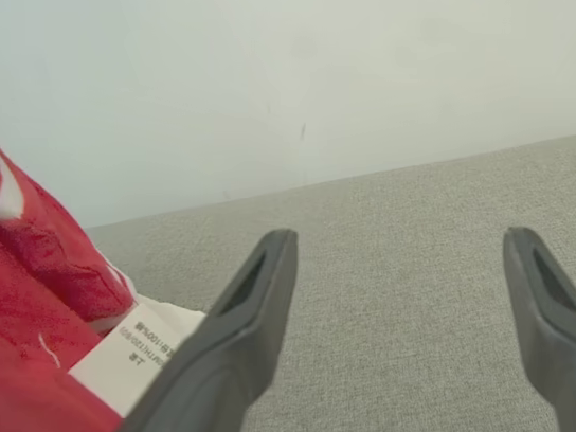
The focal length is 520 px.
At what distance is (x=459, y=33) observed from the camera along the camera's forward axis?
534 millimetres

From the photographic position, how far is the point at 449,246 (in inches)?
12.63

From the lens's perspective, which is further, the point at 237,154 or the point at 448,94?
the point at 237,154

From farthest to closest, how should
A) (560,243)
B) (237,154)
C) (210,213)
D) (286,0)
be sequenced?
(237,154) > (286,0) > (210,213) > (560,243)

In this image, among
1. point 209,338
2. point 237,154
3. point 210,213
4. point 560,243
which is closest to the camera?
point 209,338

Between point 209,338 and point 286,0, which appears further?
point 286,0

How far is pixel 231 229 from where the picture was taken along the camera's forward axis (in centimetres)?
42.9

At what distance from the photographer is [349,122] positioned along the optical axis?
603 millimetres

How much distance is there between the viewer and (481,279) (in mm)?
286

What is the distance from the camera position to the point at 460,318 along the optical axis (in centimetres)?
26.6

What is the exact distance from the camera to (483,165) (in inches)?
16.30

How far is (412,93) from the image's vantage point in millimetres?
574

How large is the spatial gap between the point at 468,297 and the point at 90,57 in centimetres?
50.2

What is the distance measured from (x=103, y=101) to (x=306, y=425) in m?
0.49

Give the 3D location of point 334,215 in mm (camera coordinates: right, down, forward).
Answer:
(35, 0, 399)

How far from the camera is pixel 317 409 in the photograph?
0.817 ft

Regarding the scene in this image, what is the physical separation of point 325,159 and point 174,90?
0.602 ft

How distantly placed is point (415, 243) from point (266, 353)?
260 mm

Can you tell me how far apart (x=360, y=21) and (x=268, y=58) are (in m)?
0.11

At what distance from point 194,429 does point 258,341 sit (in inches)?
0.71

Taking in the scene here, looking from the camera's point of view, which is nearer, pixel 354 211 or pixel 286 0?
pixel 354 211

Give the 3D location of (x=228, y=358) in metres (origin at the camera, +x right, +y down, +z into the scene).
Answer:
(-0.008, 0.021, 0.081)

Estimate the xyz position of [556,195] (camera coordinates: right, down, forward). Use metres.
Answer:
(0.189, -0.014, 0.339)
